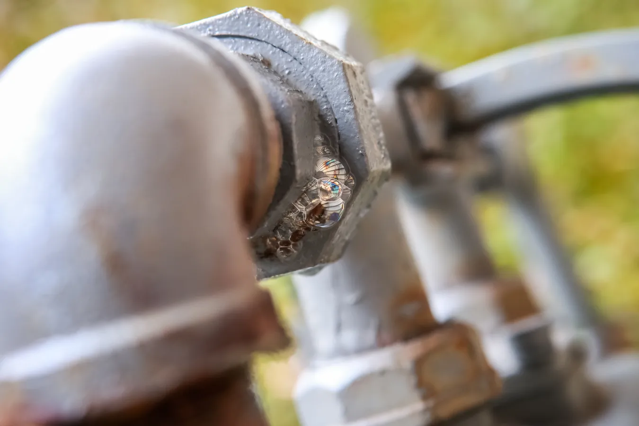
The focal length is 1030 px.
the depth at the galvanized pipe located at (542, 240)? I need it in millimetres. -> About 358 millimeters.
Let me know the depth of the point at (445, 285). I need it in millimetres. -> About 294 millimeters.
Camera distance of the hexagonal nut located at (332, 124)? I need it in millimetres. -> About 181 millimeters.
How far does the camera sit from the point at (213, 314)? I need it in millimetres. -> About 137 millimeters.
